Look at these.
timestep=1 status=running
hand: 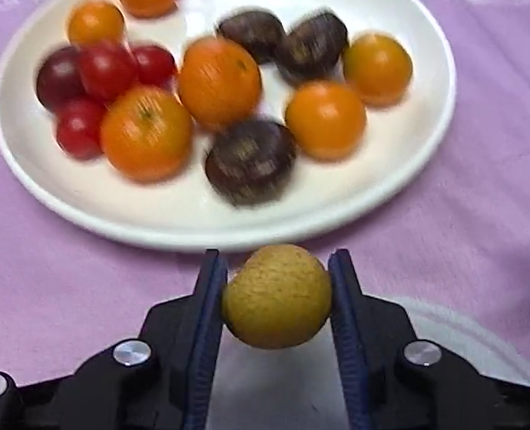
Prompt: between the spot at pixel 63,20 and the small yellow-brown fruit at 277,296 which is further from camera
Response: The spot at pixel 63,20

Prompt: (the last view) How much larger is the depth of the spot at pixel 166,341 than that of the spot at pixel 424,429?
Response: 21 mm

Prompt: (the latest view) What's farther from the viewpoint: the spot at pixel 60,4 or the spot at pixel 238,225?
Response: The spot at pixel 60,4

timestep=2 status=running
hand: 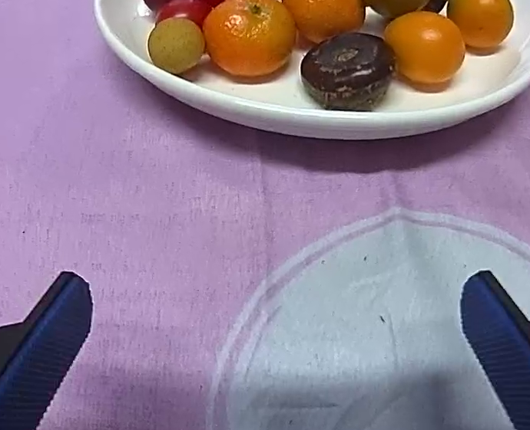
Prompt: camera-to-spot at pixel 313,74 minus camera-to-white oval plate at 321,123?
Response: 32 mm

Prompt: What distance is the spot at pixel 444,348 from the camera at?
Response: 150 mm

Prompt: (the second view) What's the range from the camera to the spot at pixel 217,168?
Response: 194 mm

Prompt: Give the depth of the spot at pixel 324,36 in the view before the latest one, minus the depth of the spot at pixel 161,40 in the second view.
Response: 32 mm

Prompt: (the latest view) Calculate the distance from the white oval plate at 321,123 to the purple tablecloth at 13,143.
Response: 146 mm

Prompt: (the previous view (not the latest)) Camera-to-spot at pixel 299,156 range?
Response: 229 mm

